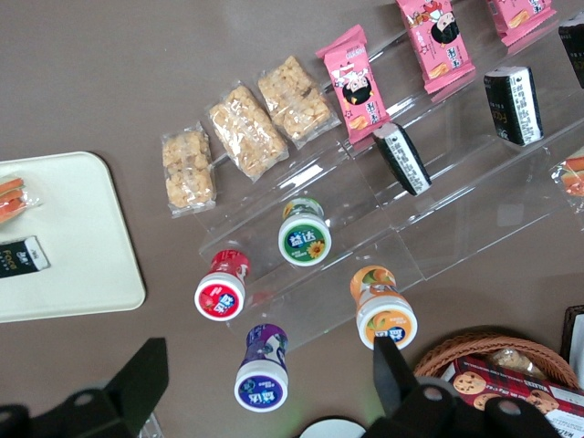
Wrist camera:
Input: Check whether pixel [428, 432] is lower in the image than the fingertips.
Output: Yes.
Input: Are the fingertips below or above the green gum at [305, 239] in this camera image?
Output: In the camera image, the fingertips are below the green gum at [305, 239].
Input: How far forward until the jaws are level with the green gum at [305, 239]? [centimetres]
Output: 21.4 cm in the pointing direction.
